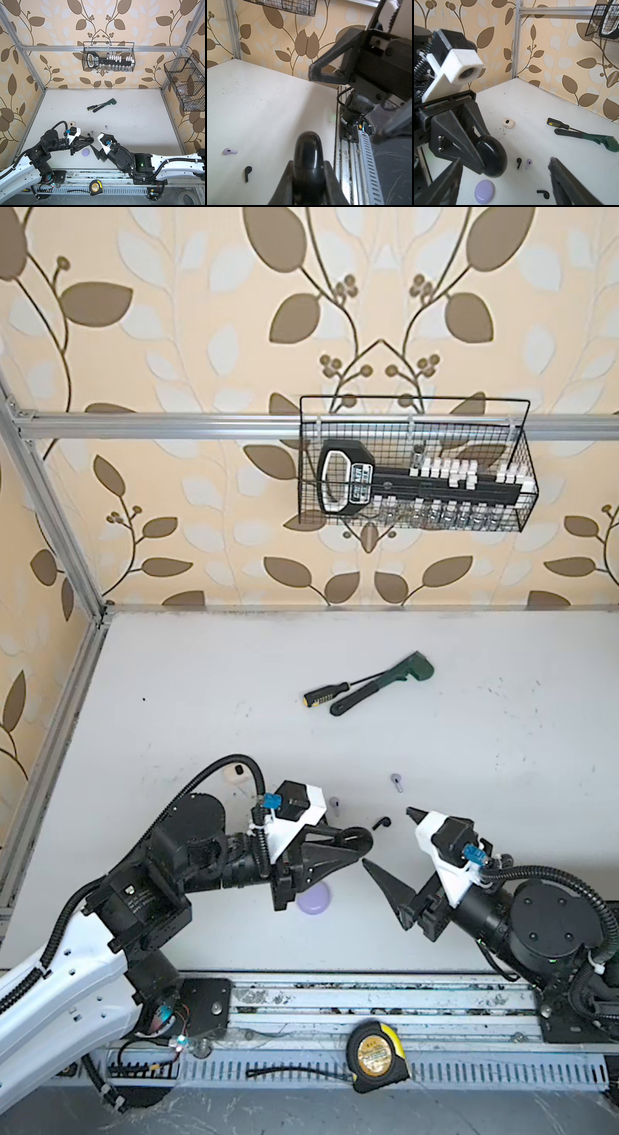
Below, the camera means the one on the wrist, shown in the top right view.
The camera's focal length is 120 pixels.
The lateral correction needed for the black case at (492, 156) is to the left.
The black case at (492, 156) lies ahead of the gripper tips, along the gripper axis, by 2.6 centimetres.
